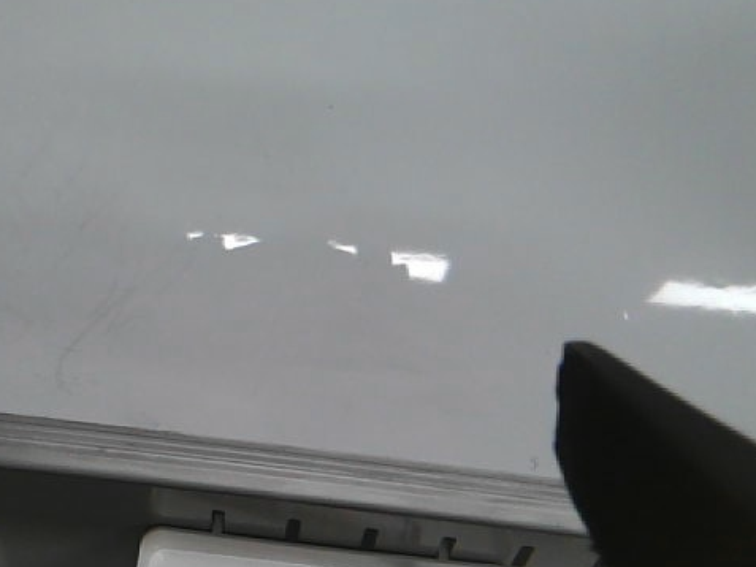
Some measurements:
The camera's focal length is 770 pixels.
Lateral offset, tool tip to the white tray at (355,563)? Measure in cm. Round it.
5 cm to the right, more or less.
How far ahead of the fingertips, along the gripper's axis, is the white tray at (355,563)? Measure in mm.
222 mm along the approach axis.
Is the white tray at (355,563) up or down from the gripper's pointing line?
Move down.
